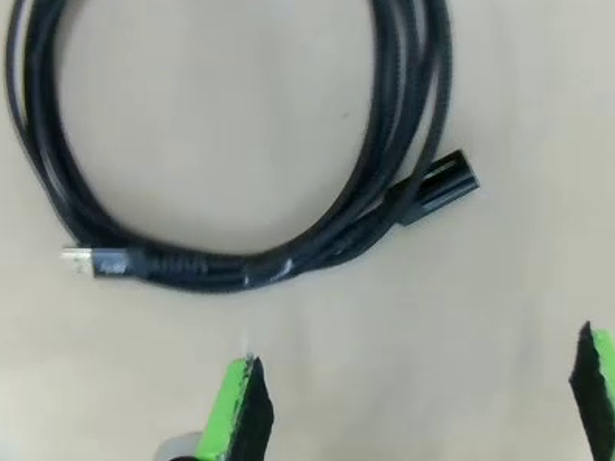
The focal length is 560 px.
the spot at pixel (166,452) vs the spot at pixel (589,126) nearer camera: spot at pixel (166,452)
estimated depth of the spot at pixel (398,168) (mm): 159
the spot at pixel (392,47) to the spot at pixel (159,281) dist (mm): 106
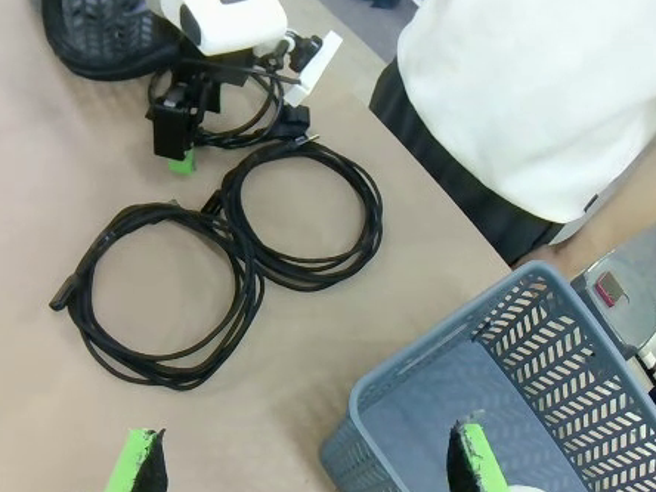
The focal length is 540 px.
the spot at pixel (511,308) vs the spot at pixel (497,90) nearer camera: spot at pixel (511,308)
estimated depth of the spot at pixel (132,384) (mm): 397
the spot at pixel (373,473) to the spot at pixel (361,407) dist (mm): 76
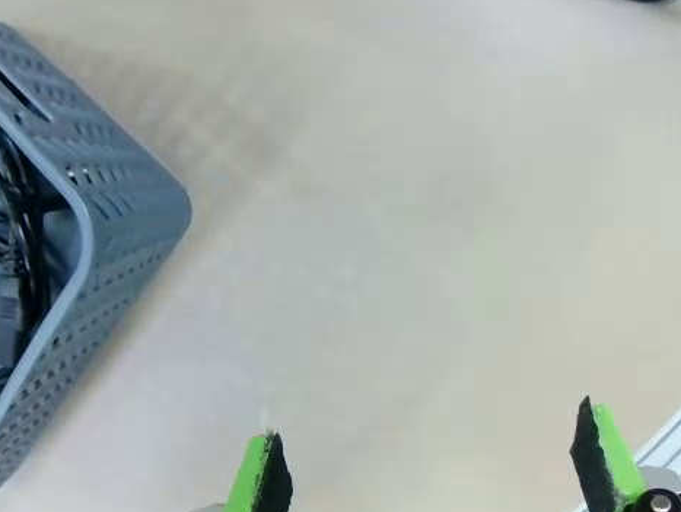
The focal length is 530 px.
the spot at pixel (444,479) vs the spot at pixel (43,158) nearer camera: spot at pixel (43,158)
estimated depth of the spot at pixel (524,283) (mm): 277
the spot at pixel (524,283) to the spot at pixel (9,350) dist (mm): 270
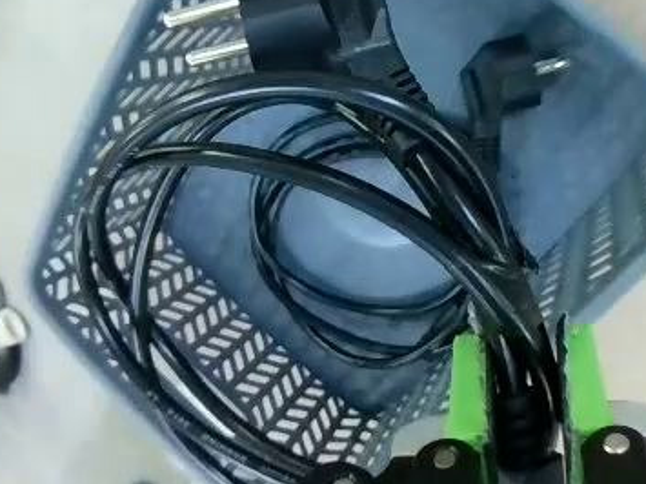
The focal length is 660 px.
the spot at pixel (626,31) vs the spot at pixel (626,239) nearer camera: spot at pixel (626,239)
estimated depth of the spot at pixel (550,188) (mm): 335
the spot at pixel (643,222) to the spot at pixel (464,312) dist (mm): 144
